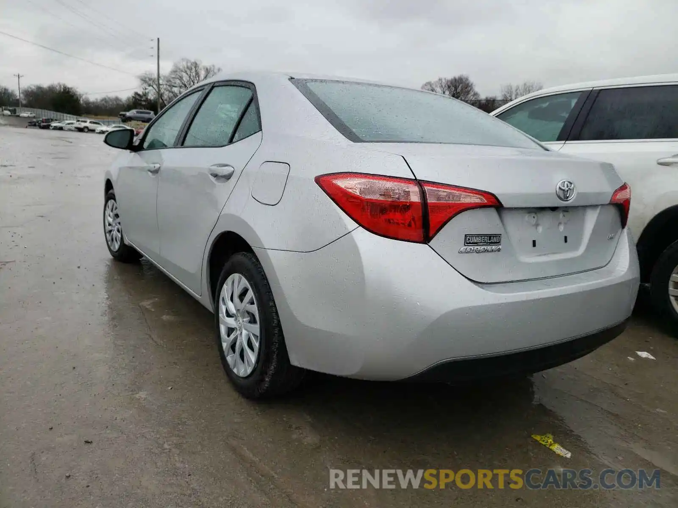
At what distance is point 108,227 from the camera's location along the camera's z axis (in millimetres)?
5090

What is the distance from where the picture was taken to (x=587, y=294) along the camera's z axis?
2182 millimetres

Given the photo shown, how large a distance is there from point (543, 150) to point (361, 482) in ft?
5.76

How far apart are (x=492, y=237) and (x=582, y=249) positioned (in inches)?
22.0

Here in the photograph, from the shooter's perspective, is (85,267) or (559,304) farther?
(85,267)

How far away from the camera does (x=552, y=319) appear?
2064 mm

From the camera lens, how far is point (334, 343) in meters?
2.04

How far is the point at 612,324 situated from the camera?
2316 mm

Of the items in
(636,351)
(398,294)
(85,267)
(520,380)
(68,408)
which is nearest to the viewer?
(398,294)

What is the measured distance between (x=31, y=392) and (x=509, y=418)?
2.35m

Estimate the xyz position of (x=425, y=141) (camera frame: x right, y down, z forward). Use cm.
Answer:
(38, -49, 233)

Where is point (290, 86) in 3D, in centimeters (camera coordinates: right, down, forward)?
(-24, -84, 268)

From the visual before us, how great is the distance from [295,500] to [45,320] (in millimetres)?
2418

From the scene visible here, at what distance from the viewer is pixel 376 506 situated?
197 centimetres

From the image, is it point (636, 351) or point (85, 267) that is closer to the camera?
point (636, 351)

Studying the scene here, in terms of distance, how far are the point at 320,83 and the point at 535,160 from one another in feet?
4.01

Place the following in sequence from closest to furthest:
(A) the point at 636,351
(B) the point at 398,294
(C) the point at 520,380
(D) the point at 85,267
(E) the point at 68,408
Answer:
1. (B) the point at 398,294
2. (E) the point at 68,408
3. (C) the point at 520,380
4. (A) the point at 636,351
5. (D) the point at 85,267

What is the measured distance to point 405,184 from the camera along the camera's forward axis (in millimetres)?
1927

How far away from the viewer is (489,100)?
28.9 meters

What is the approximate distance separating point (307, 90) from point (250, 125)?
348 mm

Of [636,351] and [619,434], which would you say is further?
[636,351]

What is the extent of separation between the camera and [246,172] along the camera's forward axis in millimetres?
2553

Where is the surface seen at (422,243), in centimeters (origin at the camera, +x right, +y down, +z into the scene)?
(30, -4, 191)
